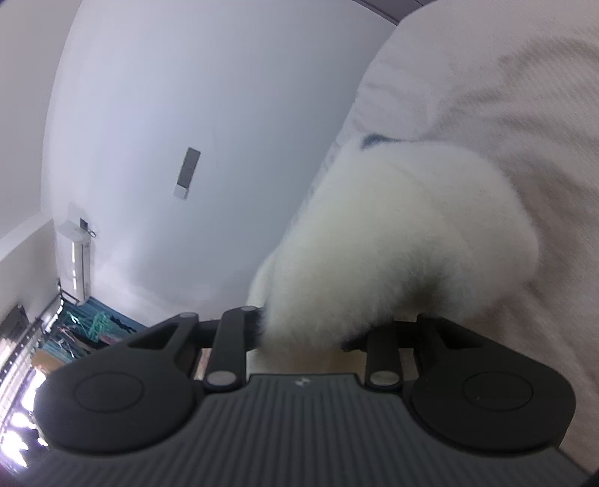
pixel [170, 59] distance from viewpoint ... 1121 mm.
nearest to cam (pixel [329, 124]|the bedcover at [505, 93]) ... The bedcover at [505, 93].
pixel [295, 106] depth estimate ... 1257 mm.
farthest of pixel [200, 233] and pixel [380, 358] ... Pixel [200, 233].
pixel [158, 17] depth (from camera) ... 995 mm.
estimated depth of pixel [325, 42] ... 1092 mm.
